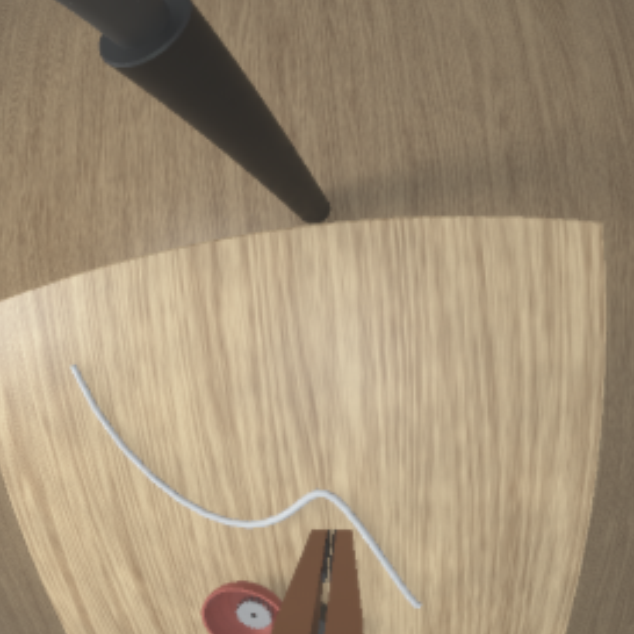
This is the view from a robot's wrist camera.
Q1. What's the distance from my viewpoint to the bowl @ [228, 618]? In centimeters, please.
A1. 33.8 cm

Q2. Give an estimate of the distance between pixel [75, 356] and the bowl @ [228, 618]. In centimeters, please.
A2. 28.4 cm

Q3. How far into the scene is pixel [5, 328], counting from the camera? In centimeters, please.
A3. 37.3 cm

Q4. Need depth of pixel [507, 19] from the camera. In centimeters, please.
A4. 111.7 cm

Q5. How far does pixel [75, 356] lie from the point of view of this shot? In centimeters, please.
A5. 36.0 cm

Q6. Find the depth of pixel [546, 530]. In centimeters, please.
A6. 30.1 cm

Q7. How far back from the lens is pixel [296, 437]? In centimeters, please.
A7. 33.1 cm

